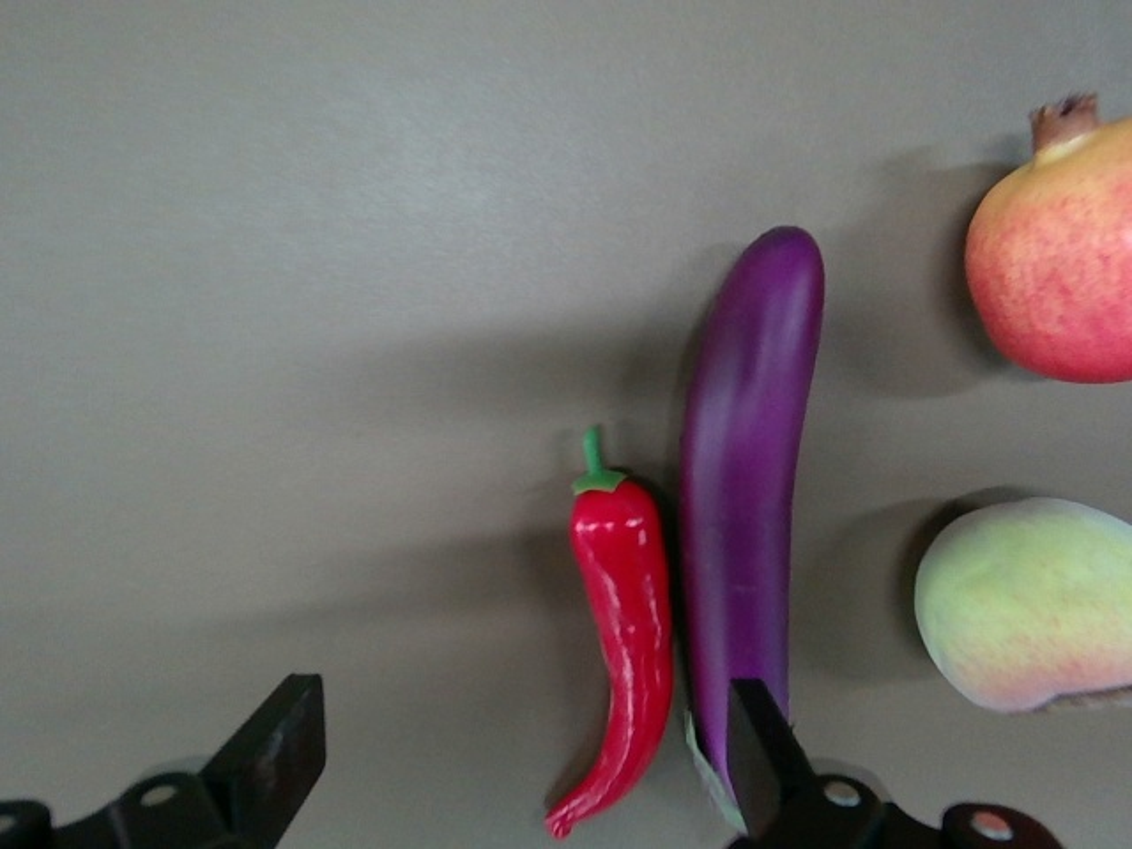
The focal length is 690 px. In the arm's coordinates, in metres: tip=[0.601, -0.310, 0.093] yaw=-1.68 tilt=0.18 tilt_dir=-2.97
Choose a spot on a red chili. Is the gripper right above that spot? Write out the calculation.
Red chili: pixel (625, 635)
Going straight down, the gripper lands at: (530, 528)
Offset right in the picture ≈ 0.034 m
Offset up in the picture ≈ -0.033 m
Picture right, in the arm's axes = (cos(yaw), sin(yaw)) = (cos(-1.68), sin(-1.68)) = (-0.109, -0.994)
Picture up, in the arm's axes = (-sin(yaw), cos(yaw)) = (0.994, -0.109)
Move = offset right * picture right + offset up * picture up = 0.034 * (-0.109, -0.994) + (-0.033) * (0.994, -0.109) = (-0.037, -0.030) m
New position = tip + move = (0.601, -0.310) + (-0.037, -0.030) = (0.564, -0.340) m
Distance to move = sqrt((-0.037)^2 + (-0.030)^2) = 0.048 m
Lined up (within 0.02 m)? 0.048 >= 0.02, so no
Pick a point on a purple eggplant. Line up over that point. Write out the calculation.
Purple eggplant: pixel (743, 496)
Going straight down, the gripper lands at: (530, 528)
Offset right in the picture ≈ 0.071 m
Offset up in the picture ≈ 0.024 m
Picture right, in the arm's axes = (cos(yaw), sin(yaw)) = (cos(-1.68), sin(-1.68)) = (-0.109, -0.994)
Picture up, in the arm's axes = (-sin(yaw), cos(yaw)) = (0.994, -0.109)
Move = offset right * picture right + offset up * picture up = 0.071 * (-0.109, -0.994) + 0.024 * (0.994, -0.109) = (0.016, -0.073) m
New position = tip + move = (0.601, -0.310) + (0.016, -0.073) = (0.617, -0.383) m
Distance to move = sqrt(0.016^2 + (-0.073)^2) = 0.075 m
Lined up before the move (within 0.02 m)? 0.075 >= 0.02, so no
